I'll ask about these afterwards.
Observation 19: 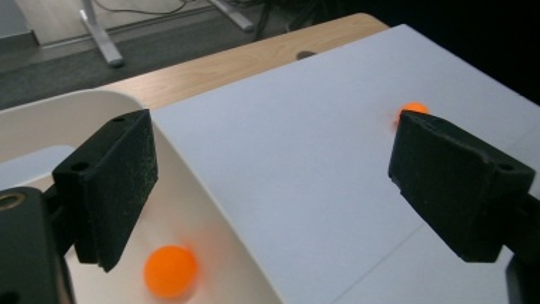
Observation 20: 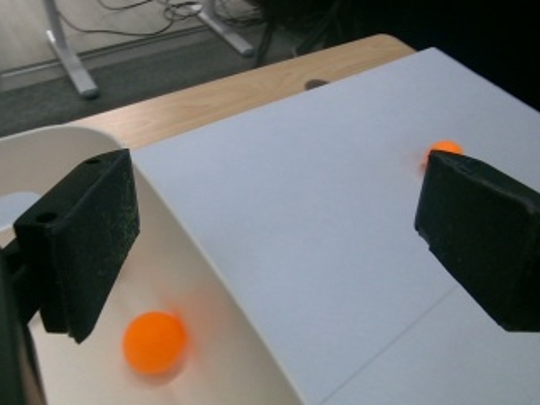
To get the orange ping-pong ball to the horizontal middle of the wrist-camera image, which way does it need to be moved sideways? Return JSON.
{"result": "right"}
